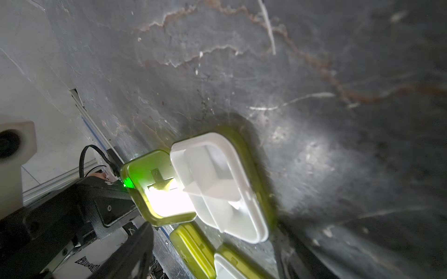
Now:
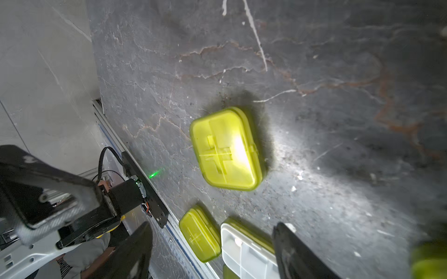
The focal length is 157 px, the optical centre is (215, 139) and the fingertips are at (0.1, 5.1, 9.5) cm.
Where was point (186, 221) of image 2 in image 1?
[175, 239]
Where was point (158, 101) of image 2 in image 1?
[126, 97]
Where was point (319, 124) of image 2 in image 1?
[381, 164]
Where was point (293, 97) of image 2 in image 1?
[329, 108]
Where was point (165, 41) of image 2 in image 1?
[117, 9]
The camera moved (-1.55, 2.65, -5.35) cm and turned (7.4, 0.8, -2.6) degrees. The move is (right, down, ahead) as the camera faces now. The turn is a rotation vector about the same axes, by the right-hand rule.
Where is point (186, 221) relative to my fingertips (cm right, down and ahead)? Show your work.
In image 1: (175, 239)
Lens distortion: small
With the camera's turn undone = (175, 239) rotated by (-7.4, -0.8, 2.6) degrees = (163, 268)
Shift in y = 268 - 221 = 47 px
Pixels from centre = 268 - 139 = 129 px
Depth = (focal length × move down - pixels from centre × move ahead) / shift = (157 × 2.65 - 129 × (-5.35)) / 47 = (416.05 - (-690.15)) / 47 = 1106.2 / 47 = 23.5 cm
Right of the camera ≈ -4.3 cm
Down from the camera ≈ 11.5 cm
Offset = (right, down, depth) - fingertips = (-4.3, 11.5, 23.5) - (0.1, 5.1, 9.5) = (-4.4, 6.4, 14.0) cm
Is that point where the fingertips would close? no
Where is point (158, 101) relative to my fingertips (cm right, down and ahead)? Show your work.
In image 1: (126, 97)
Lens distortion: small
With the camera's turn undone = (126, 97) rotated by (-7.4, -0.8, 2.6) degrees = (127, 114)
Shift in x = 127 - 158 = -31 px
Pixels from centre = 127 - 215 = -88 px
Depth = (focal length × move right - pixels from centre × move ahead) / shift = (157 × (-1.55) - (-88) × (-5.35)) / (-31) = (-243.35 - 470.8) / (-31) = -714.15 / (-31) = 23.0 cm
Right of the camera ≈ -8.4 cm
Down from the camera ≈ -5.2 cm
Offset = (right, down, depth) - fingertips = (-8.4, -5.2, 23.0) - (0.1, 5.1, 9.5) = (-8.5, -10.3, 13.5) cm
Is that point where the fingertips would close? no
